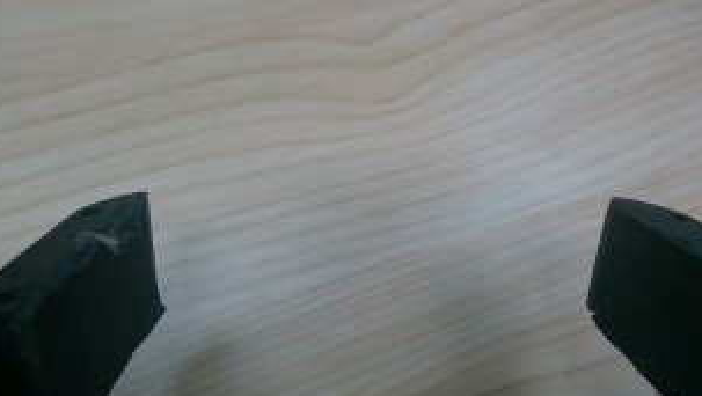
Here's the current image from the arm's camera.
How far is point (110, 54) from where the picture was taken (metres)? 0.155 m
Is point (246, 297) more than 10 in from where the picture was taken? no
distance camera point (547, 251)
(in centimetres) 12.9 cm
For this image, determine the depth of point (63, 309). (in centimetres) 6.4 cm
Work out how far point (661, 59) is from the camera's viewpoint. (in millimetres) 168 mm
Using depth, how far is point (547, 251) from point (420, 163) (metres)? 0.040 m
